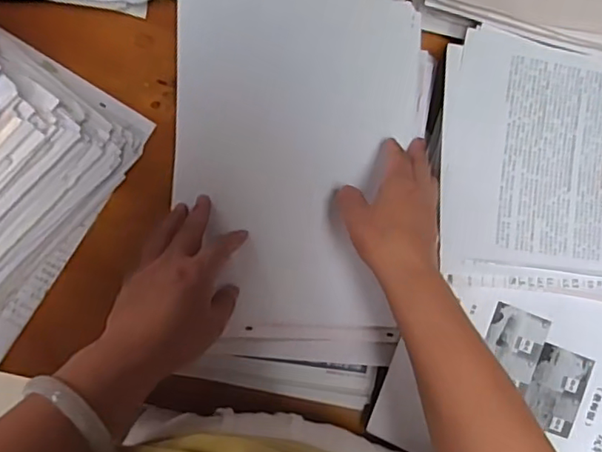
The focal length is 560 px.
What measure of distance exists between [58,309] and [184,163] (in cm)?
19.3

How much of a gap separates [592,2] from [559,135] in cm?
12.2

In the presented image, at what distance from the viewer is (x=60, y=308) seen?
0.584 metres

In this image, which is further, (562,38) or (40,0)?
(40,0)

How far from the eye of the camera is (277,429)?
0.419 meters

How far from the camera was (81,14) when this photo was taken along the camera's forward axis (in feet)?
1.910

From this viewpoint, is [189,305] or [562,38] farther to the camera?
[562,38]

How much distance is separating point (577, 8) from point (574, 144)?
122 millimetres

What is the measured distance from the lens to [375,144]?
52.3 centimetres

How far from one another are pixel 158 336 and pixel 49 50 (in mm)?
332

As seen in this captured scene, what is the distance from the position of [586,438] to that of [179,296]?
1.306 ft

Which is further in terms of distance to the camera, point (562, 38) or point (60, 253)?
point (60, 253)

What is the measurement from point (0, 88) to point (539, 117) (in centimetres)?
42.3

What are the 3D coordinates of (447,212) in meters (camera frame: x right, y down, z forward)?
(0.134, -0.013, 0.497)

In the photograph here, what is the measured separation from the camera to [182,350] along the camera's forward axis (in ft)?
1.378

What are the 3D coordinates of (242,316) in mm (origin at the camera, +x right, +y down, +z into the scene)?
(-51, 85, 530)

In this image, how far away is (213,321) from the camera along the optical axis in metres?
0.443

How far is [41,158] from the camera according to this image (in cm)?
42.8

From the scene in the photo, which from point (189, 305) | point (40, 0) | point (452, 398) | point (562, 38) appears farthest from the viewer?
point (40, 0)

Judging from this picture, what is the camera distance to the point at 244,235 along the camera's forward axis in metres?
0.511

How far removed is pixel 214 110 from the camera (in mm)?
538

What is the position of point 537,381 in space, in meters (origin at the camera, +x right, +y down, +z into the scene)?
(0.225, 0.148, 0.495)

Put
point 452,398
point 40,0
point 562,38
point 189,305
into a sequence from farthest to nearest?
point 40,0
point 562,38
point 189,305
point 452,398
